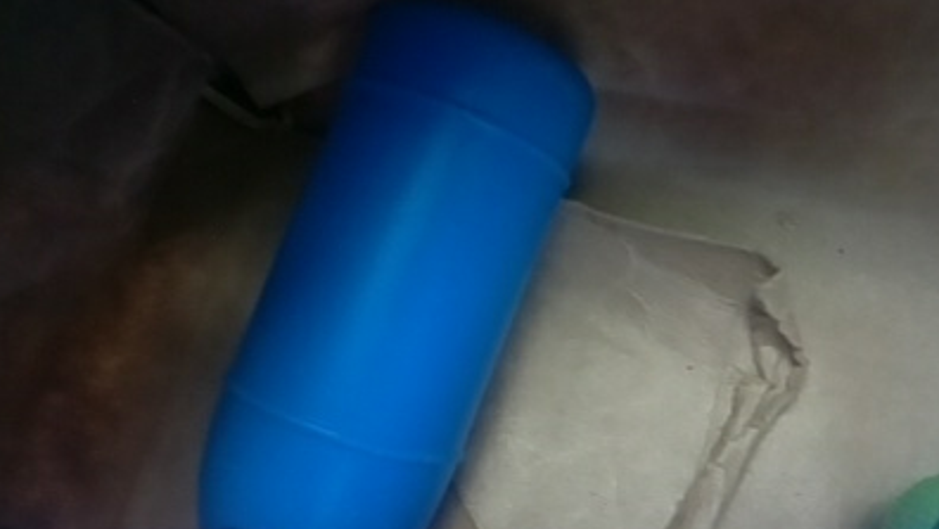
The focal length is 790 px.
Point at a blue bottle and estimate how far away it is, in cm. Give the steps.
Pixel: (442, 179)
Endpoints: (275, 264), (499, 355)
Size in pixels = √((499 − 275)² + (355 − 264)²) = 242 px
Actual size ≈ 3.1 cm
Distance = focal length × actual size / size in pixels = 790 × 3.1 / 242 = 10.1 cm
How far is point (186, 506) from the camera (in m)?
0.123
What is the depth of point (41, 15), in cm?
9.2
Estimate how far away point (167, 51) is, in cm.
10.9
